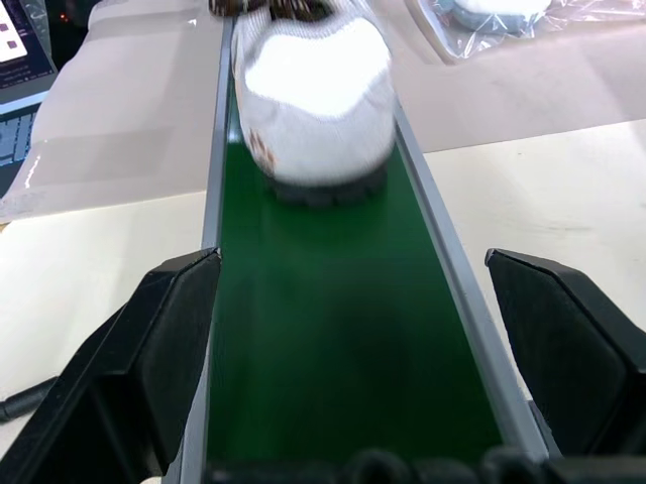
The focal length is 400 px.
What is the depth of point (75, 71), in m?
0.378
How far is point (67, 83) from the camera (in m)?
0.364
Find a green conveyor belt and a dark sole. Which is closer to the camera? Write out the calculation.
Green conveyor belt: at (299, 286), depth ≈ 11.4 cm
Dark sole: at (317, 197), depth ≈ 14.2 cm
Comparison: 11.4 < 14.2
Closer: green conveyor belt
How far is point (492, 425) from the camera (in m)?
0.094
